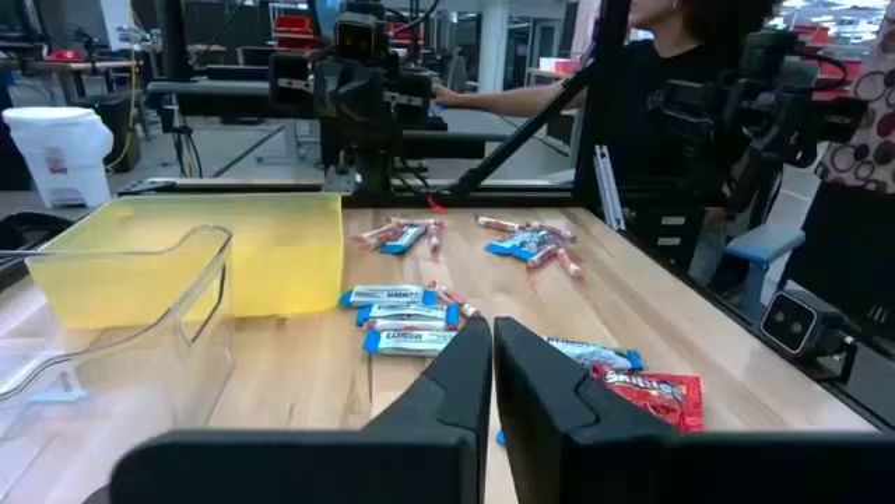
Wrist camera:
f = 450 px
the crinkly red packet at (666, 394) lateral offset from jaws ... right 0.147 m
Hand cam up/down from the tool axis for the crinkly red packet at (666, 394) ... down
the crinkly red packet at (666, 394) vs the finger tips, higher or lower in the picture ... lower
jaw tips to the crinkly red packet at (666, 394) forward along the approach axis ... 0.180 m
